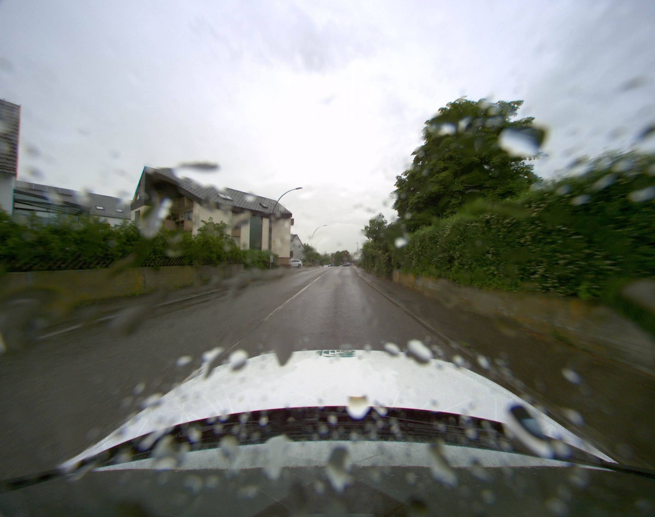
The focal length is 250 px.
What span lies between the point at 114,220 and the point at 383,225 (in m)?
39.6

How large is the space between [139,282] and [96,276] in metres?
1.68

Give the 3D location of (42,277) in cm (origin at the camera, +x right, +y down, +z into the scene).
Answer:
(-755, 53, 640)

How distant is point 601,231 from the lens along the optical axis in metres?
3.40

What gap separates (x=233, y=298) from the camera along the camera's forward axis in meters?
9.79

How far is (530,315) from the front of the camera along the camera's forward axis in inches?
188

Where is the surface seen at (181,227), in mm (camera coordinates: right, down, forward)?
(-18293, -3561, 29721)

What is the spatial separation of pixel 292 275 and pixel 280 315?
18148 millimetres

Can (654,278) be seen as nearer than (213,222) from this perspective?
Yes

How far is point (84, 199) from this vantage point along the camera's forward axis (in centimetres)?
3586

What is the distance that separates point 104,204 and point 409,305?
48130 millimetres

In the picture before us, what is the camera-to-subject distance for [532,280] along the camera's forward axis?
4.74m

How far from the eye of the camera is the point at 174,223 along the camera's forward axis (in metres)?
28.1

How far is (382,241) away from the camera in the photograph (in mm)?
17835

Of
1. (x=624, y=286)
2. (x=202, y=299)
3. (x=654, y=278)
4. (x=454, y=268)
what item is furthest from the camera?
(x=202, y=299)

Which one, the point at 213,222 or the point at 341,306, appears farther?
the point at 213,222

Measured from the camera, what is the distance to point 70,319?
6033 mm

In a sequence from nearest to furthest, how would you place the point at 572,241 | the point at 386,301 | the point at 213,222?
1. the point at 572,241
2. the point at 386,301
3. the point at 213,222

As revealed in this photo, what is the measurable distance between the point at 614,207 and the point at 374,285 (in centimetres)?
1079

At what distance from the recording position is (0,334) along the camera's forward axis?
16.1ft

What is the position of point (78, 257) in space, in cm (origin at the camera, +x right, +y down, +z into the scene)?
(-766, 2, 739)

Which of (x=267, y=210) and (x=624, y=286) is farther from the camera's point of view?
(x=267, y=210)

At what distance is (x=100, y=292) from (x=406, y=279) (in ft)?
41.4
